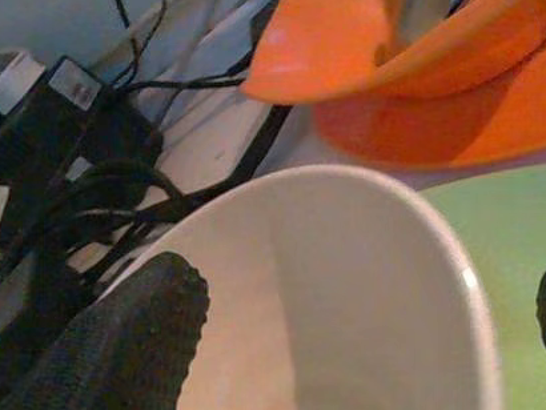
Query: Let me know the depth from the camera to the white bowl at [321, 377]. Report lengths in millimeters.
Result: About 162 mm.
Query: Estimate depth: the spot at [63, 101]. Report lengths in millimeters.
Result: That's 426 mm.
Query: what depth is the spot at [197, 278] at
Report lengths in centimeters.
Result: Approximately 10.2 cm.
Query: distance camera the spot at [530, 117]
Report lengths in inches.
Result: Roughly 7.4 in from the viewpoint.
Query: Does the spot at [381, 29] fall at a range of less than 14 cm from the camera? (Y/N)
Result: N
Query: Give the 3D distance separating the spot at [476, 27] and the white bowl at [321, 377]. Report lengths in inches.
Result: Around 4.6 in.
